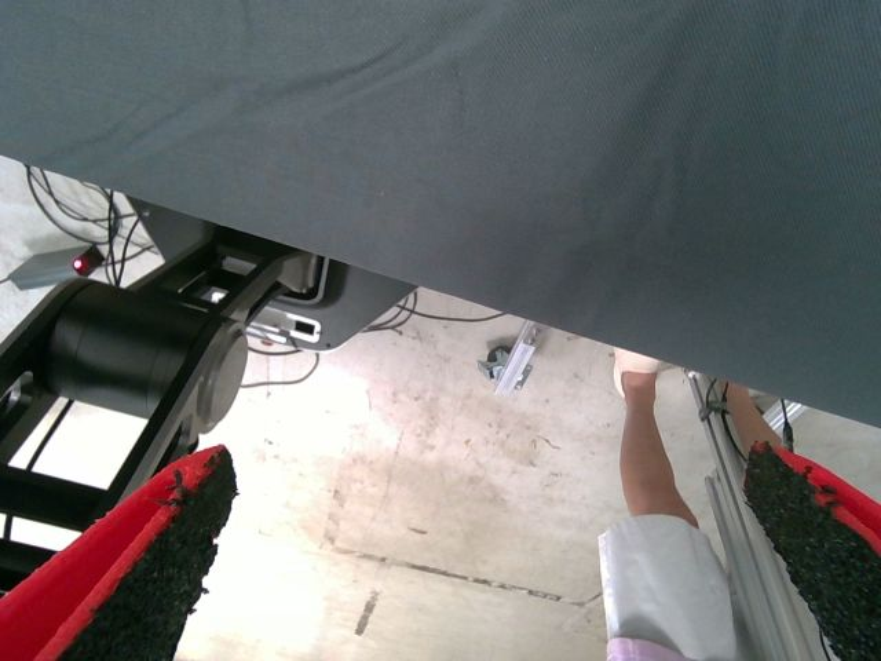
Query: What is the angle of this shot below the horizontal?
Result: Roughly 50 degrees
